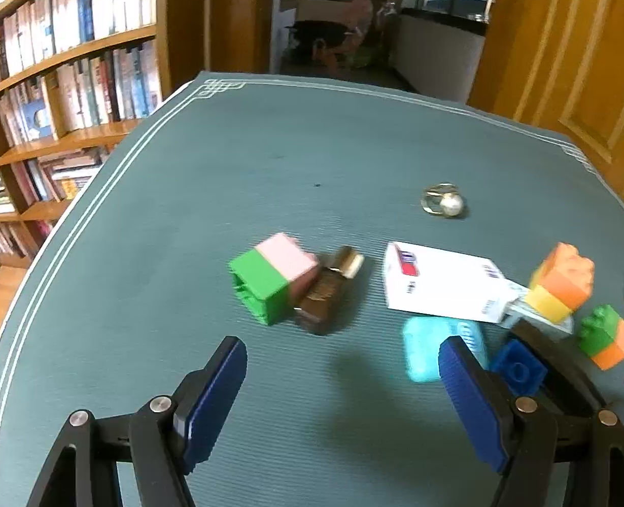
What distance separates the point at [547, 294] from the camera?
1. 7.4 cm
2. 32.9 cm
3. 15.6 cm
3
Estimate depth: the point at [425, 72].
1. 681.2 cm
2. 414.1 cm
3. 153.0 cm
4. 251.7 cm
4
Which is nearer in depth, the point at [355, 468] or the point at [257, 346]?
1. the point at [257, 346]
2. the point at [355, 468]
2
